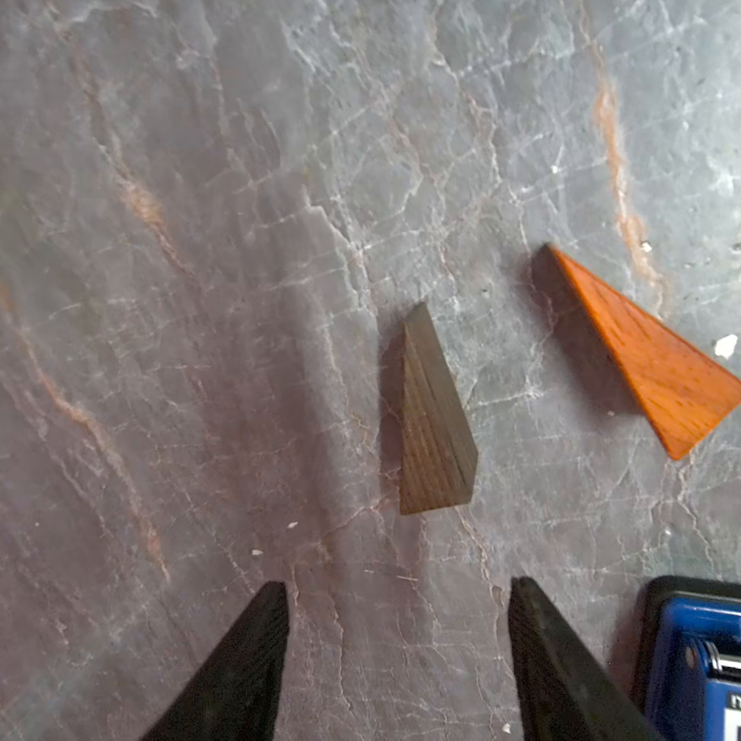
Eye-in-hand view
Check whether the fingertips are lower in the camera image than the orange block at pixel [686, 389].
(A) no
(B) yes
(B)
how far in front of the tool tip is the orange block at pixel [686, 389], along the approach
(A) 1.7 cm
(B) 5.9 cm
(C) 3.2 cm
(C)
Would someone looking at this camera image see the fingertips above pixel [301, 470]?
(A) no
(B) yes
(A)
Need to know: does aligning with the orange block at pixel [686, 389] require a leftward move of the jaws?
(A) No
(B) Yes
(A)
